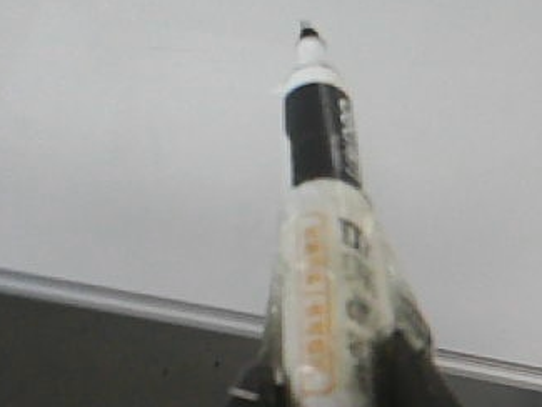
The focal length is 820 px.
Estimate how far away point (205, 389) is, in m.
1.104
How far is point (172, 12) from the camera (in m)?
0.336
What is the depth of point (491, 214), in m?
0.380
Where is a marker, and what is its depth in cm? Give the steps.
Pixel: (337, 302)
Edges: (280, 323), (395, 320)
Apparent size = sqrt((395 - 280)**2 + (323 - 320)**2) = 115 px
Actual size ~ 1.7 cm
Distance = focal length * actual size / apparent size = 820 * 1.7 / 115 = 12.1 cm
